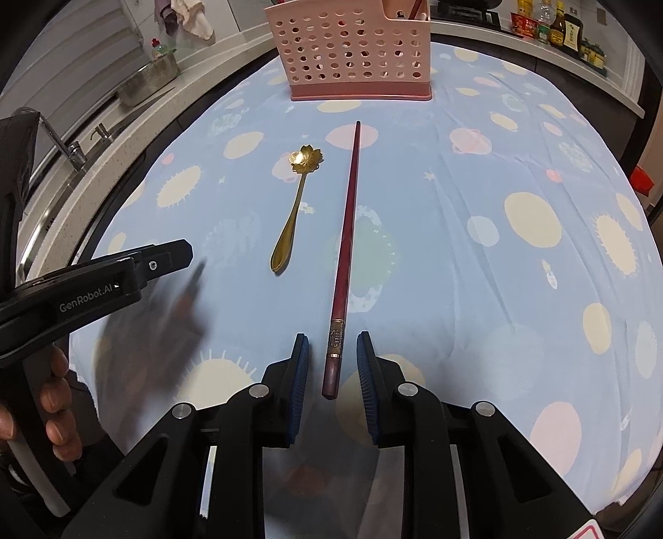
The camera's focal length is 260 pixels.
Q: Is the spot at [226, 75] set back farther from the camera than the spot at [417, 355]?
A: Yes.
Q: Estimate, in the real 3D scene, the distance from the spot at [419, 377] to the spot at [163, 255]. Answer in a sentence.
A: That's roughly 6.1 inches.
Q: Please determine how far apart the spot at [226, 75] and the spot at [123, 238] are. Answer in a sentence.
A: The distance is about 18.0 inches.
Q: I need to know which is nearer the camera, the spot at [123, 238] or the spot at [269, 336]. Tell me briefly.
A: The spot at [269, 336], I think.
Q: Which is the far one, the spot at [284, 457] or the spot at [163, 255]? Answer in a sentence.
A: The farther one is the spot at [163, 255].
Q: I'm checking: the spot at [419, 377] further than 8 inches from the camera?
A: No.
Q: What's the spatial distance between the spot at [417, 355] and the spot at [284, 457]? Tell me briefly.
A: 3.3 inches or so.
